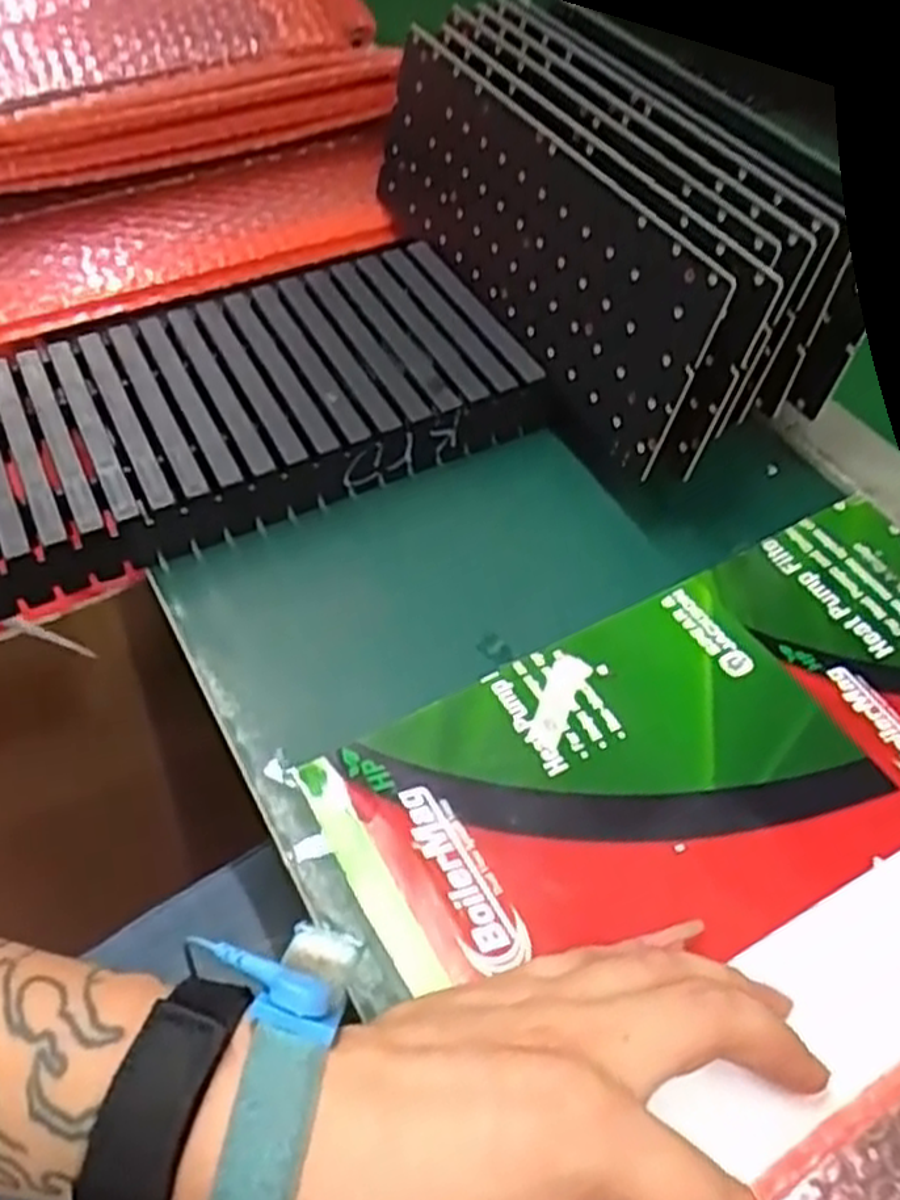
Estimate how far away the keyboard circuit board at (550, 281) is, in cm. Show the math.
Opposite edges: (415, 32), (642, 478)
Actual span ≈ 24.8 cm
Apparent span = √((642 - 415)² + (478 - 32)²) = 500 px
Focal length ≈ 960 px
Distance = focal length · actual span / apparent span = 960 · 24.8 / 500 = 47.6 cm
